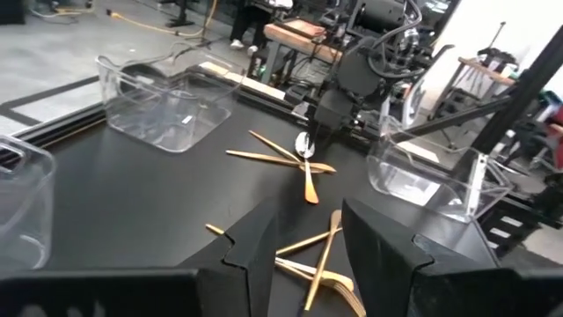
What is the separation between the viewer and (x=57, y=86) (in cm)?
200.5

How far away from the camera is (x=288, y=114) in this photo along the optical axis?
723 millimetres

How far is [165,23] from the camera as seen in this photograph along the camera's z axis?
13.677 feet

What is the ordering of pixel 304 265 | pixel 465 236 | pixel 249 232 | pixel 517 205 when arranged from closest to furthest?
1. pixel 249 232
2. pixel 304 265
3. pixel 465 236
4. pixel 517 205

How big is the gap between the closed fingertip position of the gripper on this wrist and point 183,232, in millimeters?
280

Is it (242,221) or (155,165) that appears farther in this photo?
(155,165)

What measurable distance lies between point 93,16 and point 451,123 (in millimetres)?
4297

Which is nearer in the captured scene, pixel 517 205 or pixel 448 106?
pixel 517 205

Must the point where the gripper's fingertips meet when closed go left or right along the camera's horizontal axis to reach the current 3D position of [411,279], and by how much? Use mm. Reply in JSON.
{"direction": "right", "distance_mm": 17}

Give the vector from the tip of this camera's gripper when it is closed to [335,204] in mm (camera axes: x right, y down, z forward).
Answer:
(78, 56, 381)

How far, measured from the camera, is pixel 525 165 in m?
3.34

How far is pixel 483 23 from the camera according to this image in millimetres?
3661

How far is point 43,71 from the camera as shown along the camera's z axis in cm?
211.2

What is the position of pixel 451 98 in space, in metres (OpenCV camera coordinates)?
(2.314, -0.872, 3.910)

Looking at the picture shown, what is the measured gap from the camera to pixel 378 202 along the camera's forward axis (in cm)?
54.2

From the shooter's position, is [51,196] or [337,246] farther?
[337,246]

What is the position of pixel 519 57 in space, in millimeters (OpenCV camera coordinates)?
(3031, -1336, 3634)

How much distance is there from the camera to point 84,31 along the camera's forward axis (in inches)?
118.65

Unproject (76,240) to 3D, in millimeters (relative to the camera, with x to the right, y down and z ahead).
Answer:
(-217, 83, 295)

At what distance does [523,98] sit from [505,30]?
4.11 meters

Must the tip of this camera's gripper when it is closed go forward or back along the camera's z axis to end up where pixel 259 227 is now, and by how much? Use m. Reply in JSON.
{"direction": "back", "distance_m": 0.031}

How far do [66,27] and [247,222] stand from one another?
12.858ft

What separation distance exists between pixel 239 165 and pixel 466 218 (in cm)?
47.3

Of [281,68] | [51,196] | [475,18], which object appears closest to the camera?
[51,196]

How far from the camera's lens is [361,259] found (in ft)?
0.28

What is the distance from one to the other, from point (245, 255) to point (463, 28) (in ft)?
15.52

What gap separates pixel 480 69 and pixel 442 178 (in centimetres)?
387.3
